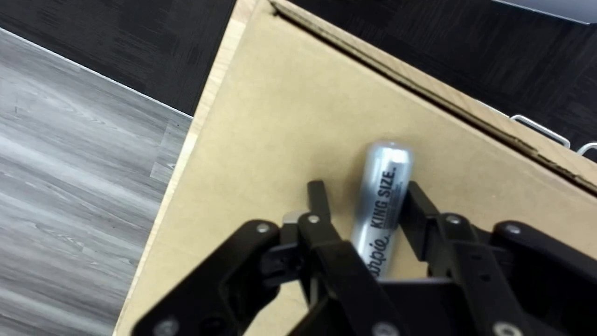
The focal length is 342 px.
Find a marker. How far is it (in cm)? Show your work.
Pixel: (383, 196)
Opposite edges: (358, 205), (399, 213)
Apparent size = √((399 − 358)² + (213 − 205)²) = 42 px
Actual size ≈ 1.9 cm
Distance = focal length × actual size ÷ apparent size = 342 × 1.9 ÷ 42 = 15.5 cm
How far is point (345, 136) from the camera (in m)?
0.162
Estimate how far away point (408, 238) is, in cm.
15.5
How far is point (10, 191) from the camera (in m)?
1.259
